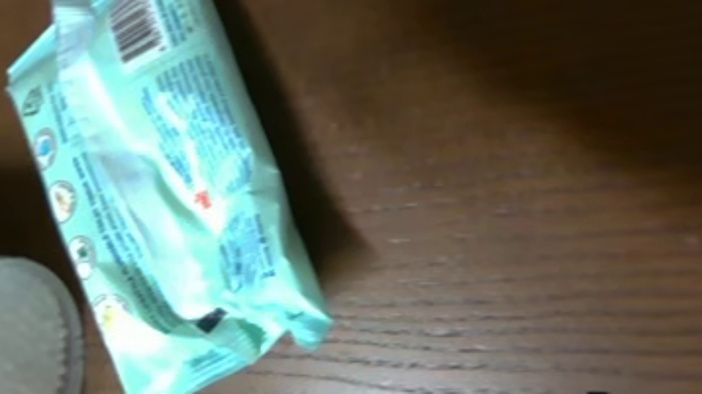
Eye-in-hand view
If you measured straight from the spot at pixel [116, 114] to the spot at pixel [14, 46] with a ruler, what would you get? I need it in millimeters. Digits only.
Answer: 71
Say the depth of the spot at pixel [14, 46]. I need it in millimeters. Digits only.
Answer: 213
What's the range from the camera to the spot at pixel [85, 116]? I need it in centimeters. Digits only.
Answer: 17.8
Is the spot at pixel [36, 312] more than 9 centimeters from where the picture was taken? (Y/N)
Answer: Y
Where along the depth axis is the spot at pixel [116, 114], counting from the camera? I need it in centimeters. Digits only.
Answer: 17.6
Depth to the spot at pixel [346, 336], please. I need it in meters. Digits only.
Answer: 0.189
